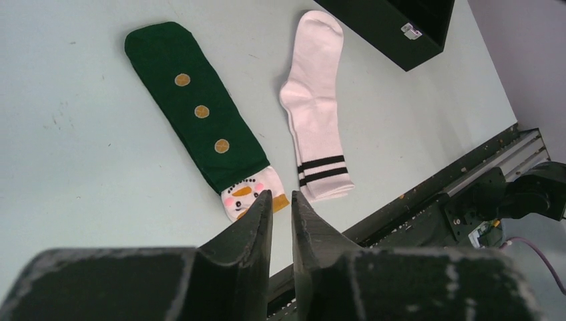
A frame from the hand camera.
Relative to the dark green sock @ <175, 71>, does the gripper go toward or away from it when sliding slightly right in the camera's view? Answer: away from
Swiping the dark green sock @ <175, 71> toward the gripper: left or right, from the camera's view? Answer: right
